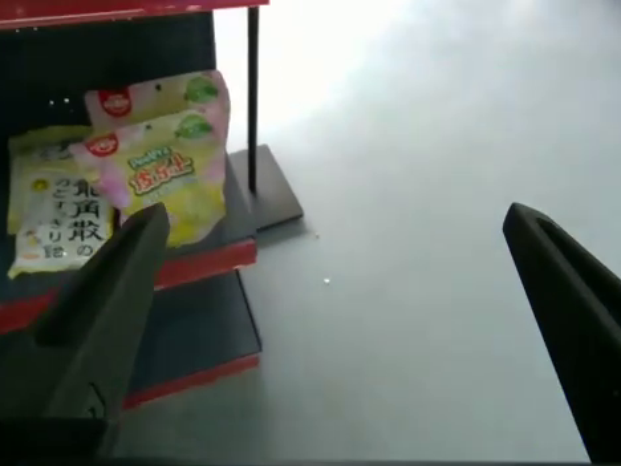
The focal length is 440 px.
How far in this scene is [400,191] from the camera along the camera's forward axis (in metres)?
1.337

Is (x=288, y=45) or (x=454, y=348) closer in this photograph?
(x=454, y=348)

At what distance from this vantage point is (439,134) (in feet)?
4.827

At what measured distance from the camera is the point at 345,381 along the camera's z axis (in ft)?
3.431

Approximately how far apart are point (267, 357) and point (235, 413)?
0.468 ft

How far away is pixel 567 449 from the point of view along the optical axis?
1036mm

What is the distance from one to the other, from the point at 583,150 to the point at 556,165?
0.142 meters

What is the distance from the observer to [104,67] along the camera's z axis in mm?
647

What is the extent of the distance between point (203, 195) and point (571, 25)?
197.9 cm

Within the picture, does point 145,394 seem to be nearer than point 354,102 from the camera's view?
Yes

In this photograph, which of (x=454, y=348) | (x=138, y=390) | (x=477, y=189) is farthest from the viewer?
(x=477, y=189)

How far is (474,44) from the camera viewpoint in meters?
1.722

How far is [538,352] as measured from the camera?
1136 millimetres

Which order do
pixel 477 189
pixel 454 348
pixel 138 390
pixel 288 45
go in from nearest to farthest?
1. pixel 138 390
2. pixel 454 348
3. pixel 477 189
4. pixel 288 45

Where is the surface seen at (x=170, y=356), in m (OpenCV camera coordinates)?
(-0.299, 0.264, 0.924)

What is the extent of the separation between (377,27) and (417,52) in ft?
0.625

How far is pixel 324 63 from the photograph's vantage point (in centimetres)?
156.2

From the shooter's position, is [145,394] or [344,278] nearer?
[145,394]

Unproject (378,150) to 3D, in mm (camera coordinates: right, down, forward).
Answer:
(220, -264, 1403)

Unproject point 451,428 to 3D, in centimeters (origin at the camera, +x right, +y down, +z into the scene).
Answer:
(33.3, 45.9, 102.7)

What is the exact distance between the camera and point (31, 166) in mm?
640

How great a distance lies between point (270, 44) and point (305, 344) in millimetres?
1090

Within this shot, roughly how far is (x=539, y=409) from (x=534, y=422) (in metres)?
0.037
